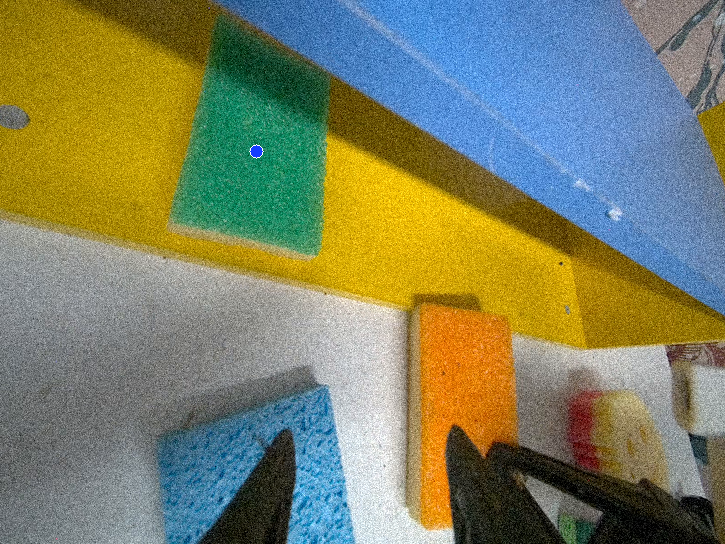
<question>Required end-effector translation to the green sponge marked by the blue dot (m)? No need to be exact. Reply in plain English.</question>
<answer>0.06 metres to the left, 0.07 metres up and 0.10 metres forward to reach the green sponge marked by the blue dot.</answer>
